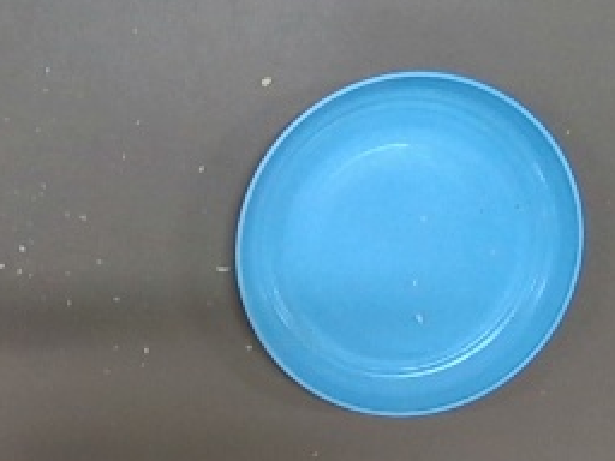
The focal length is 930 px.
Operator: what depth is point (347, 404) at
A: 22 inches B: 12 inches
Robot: A
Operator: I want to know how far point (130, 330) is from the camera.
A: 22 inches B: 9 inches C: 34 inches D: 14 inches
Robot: A
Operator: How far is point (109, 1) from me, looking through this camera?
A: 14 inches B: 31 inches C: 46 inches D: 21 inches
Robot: D
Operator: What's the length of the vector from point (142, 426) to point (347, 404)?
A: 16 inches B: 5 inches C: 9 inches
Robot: B
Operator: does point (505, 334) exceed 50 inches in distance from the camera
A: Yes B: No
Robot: B
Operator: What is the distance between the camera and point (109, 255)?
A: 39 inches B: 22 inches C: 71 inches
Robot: B
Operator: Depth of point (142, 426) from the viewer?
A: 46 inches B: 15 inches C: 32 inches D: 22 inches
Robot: D
